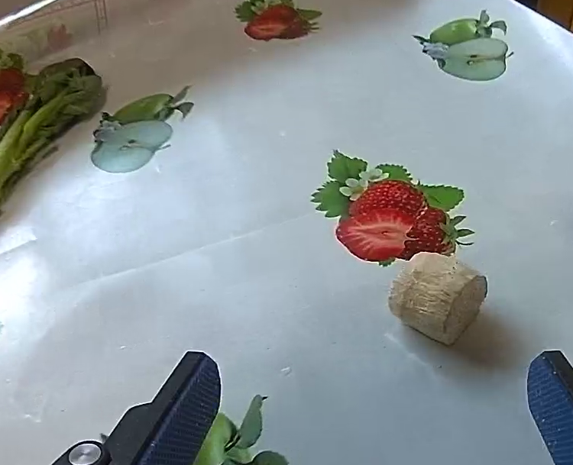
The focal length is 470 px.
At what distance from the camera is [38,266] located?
247 mm

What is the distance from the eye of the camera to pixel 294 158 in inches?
10.96

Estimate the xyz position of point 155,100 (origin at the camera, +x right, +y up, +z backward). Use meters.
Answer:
(-0.104, 0.100, -0.346)

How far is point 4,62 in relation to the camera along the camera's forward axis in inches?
14.30

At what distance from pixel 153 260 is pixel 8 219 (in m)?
0.13

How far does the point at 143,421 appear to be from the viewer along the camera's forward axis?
3.42 inches

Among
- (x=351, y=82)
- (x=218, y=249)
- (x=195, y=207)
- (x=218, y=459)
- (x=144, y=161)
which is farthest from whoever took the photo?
(x=351, y=82)

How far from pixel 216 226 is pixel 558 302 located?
0.577 feet

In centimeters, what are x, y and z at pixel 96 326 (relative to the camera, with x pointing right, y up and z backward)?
(-9.5, -4.5, -21.6)

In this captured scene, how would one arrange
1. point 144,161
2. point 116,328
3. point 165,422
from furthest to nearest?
point 144,161 → point 116,328 → point 165,422

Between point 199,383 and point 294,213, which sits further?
point 294,213

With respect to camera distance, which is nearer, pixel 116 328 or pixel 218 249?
pixel 116 328

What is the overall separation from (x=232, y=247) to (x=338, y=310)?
6.5 centimetres

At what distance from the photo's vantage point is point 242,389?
18.6cm

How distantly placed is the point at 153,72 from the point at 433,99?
0.23 m

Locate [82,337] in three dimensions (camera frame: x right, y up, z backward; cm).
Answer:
(-10.1, -5.0, -21.2)

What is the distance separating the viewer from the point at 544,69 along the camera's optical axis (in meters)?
0.29

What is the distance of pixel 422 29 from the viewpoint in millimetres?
374

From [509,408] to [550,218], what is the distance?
0.366ft

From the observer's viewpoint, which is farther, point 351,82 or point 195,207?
point 351,82

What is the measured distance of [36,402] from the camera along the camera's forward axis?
0.19 meters

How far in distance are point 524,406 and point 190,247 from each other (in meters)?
0.17

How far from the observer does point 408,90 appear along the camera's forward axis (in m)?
0.31
